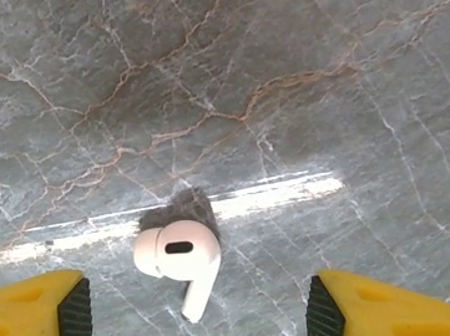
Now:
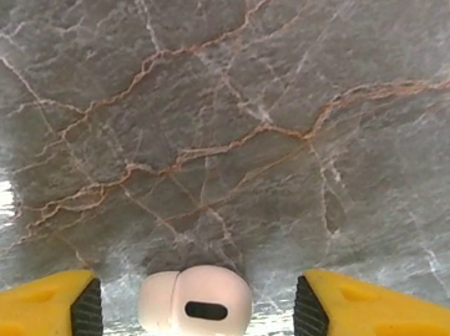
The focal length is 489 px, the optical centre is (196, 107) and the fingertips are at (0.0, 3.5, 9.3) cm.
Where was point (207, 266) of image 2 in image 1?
[183, 223]
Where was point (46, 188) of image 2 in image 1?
[63, 171]
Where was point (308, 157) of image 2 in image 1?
[246, 134]
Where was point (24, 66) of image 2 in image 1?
[42, 85]
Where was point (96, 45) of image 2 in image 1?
[88, 66]
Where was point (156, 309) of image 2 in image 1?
[148, 261]
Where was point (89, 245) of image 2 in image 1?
[97, 213]
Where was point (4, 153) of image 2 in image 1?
[33, 147]
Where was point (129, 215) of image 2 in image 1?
[122, 188]
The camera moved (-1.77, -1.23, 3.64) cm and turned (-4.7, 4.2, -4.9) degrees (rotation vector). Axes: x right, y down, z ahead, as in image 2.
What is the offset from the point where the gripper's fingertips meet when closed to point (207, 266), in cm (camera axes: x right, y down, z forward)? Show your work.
Same point in image 1: (183, 223)
Lens distortion: small
Corrected for the turn = (183, 223) rotated by (4.7, -4.2, 4.9) degrees = (139, 179)
Parallax in y = 179 - 266 = -87 px
Pixels from centre = 179 - 107 = 72 px
Depth = (focal length * move down - pixels from centre * move ahead) / parallax = (489 * (-1.23) - 72 * 3.64) / (-87) = (-601.47 - 262.08) / (-87) = -863.55 / (-87) = 9.9 cm
Right of the camera = (x - centre x) * depth / focal length = (207 - 196) * 9.9 / 489 = 0.2 cm
Down from the camera = (y - centre y) * depth / focal length = (266 - 107) * 9.9 / 489 = 3.2 cm
Offset = (right, down, depth) - fingertips = (0.2, 3.2, 9.9) - (0.0, 3.5, 9.3) = (0.2, -0.3, 0.6) cm
Would the fingertips close on that exact spot? maybe
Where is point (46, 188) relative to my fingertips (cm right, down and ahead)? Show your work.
Same point in image 1: (63, 171)
Lens distortion: small
Corrected for the turn = (63, 171) rotated by (4.7, -4.2, 4.9) degrees = (21, 118)
Parallax in y = 118 - 188 = -70 px
Pixels from centre = 118 - 107 = 11 px
Depth = (focal length * move down - pixels from centre * move ahead) / parallax = (489 * (-1.23) - 11 * 3.64) / (-70) = (-601.47 - 40.04) / (-70) = -641.51 / (-70) = 9.2 cm
Right of the camera = (x - centre x) * depth / focal length = (46 - 196) * 9.2 / 489 = -2.8 cm
Down from the camera = (y - centre y) * depth / focal length = (188 - 107) * 9.2 / 489 = 1.5 cm
Offset = (right, down, depth) - fingertips = (-2.8, 1.5, 9.2) - (0.0, 3.5, 9.3) = (-2.8, -2.0, -0.1) cm
Would the fingertips close on that exact spot? no
